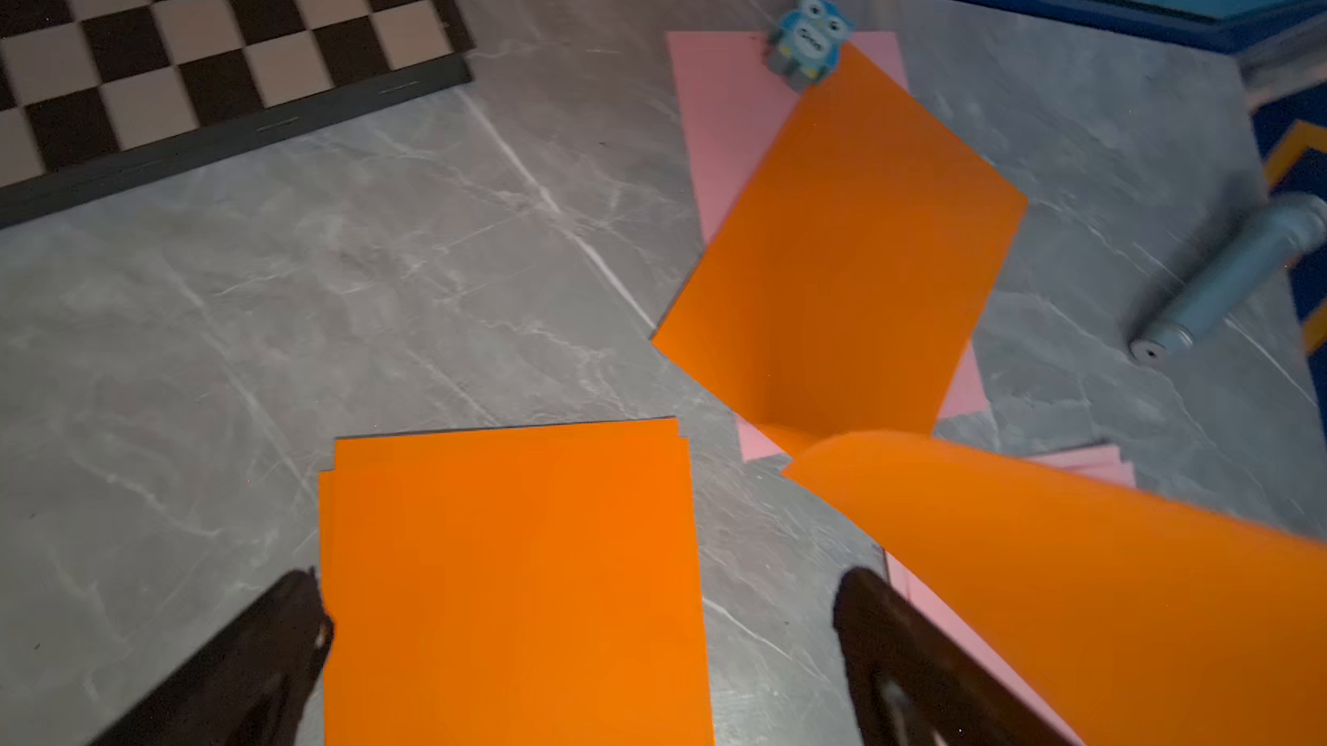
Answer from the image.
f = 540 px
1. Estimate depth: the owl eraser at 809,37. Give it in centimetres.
41.3 centimetres.
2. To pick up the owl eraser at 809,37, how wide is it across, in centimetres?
5.5 centimetres.
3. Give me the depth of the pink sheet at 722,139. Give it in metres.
0.401 metres.
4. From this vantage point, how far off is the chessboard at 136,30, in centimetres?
28.8 centimetres.
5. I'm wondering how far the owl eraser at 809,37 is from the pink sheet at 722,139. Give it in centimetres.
10.4 centimetres.
